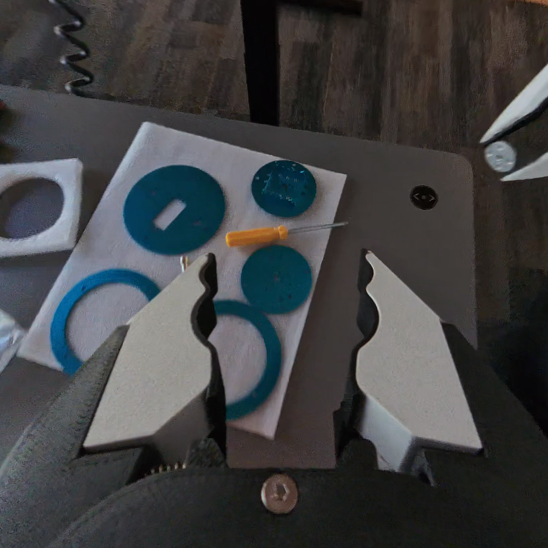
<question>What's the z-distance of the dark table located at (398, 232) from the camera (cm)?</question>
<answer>About 36.6 cm</answer>
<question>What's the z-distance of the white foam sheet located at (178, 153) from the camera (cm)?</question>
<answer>About 40.7 cm</answer>
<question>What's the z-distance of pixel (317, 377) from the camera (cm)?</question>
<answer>About 31.4 cm</answer>
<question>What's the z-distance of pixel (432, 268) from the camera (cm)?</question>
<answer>About 35.0 cm</answer>
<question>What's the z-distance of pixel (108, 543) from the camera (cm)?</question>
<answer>About 4.5 cm</answer>
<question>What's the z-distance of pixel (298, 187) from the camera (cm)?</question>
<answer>About 37.9 cm</answer>
